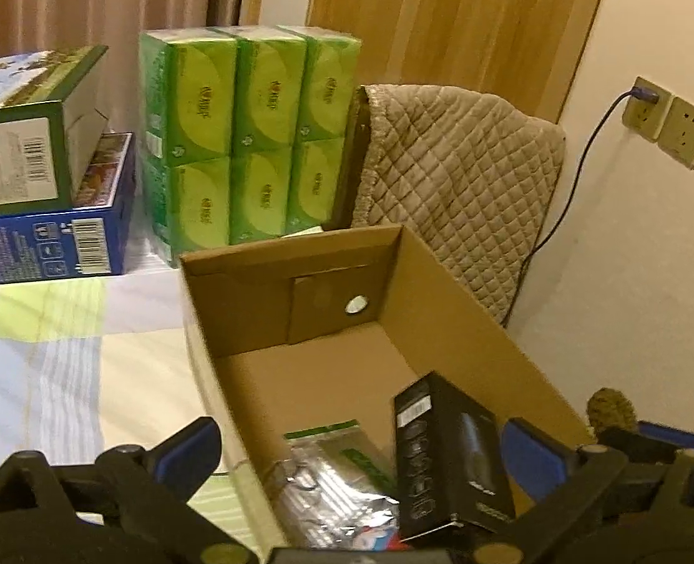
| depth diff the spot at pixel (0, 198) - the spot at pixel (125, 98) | -0.856 m |
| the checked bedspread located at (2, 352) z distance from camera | 0.382 m |
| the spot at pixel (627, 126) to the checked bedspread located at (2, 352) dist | 0.927 m |
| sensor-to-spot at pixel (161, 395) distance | 0.393 m |
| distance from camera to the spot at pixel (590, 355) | 0.767 m |
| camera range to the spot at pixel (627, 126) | 0.649 m |
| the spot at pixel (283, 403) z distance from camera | 0.412 m |
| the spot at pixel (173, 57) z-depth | 0.389 m |
